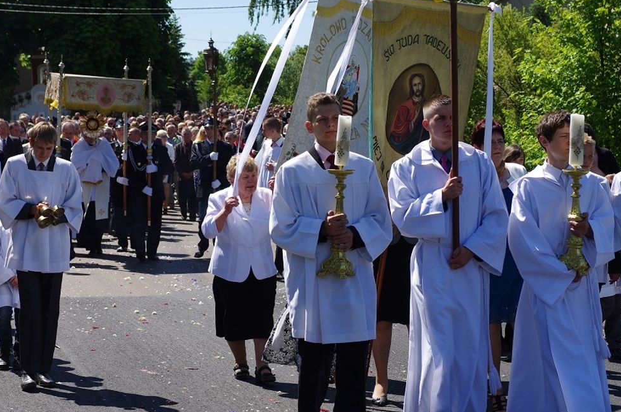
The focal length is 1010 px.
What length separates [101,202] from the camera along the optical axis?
17.1 meters

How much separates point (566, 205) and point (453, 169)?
91 cm

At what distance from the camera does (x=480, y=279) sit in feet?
20.8

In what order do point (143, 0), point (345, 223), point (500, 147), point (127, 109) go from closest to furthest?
point (345, 223) < point (500, 147) < point (127, 109) < point (143, 0)

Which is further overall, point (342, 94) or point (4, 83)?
point (4, 83)

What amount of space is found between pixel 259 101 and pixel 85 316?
50.1 meters

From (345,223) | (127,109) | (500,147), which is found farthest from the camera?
(127,109)

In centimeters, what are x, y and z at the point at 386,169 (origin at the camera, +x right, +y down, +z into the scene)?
(61, -29, 812)

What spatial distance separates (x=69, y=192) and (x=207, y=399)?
2.10 m

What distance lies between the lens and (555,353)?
20.8 ft

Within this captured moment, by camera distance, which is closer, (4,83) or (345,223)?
(345,223)

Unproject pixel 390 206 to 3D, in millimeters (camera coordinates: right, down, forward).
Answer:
(514, 6, 6503)

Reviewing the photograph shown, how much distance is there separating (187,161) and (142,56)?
105ft

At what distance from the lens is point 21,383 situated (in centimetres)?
822

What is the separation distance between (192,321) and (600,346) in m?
5.68

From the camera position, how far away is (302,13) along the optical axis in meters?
7.38

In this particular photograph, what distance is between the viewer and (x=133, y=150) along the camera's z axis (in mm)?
16679

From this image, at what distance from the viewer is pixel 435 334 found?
6.20 m

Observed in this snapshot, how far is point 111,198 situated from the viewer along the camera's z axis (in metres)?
17.9

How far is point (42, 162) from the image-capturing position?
27.2 feet

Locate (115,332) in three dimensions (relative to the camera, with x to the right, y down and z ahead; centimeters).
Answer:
(-200, 130, 1043)

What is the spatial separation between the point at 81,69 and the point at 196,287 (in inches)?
1437

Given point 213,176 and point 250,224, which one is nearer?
point 250,224
